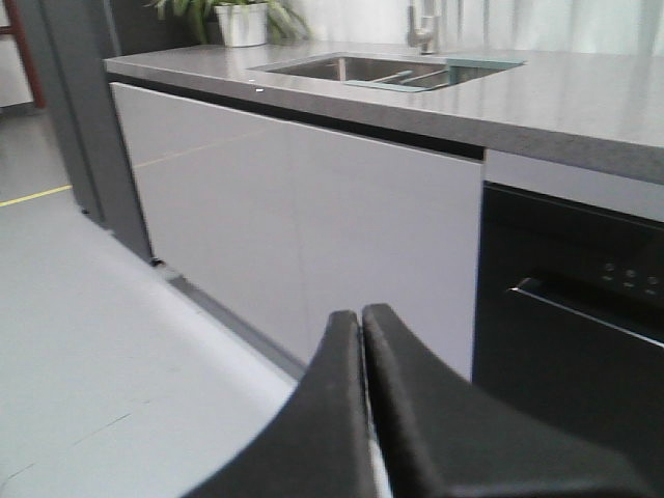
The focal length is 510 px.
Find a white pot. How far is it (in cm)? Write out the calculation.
Position in the image: (241, 23)
Opposite edges: (220, 27), (266, 25)
Apparent span = √((266 − 220)² + (27 − 25)²) = 46 px
Real span ≈ 15.4 cm
Distance from the camera = focal length × real span / apparent span = 510 × 15.4 / 46 = 170.7 cm
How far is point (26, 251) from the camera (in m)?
2.183
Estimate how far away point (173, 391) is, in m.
1.362
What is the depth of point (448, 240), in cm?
83.1
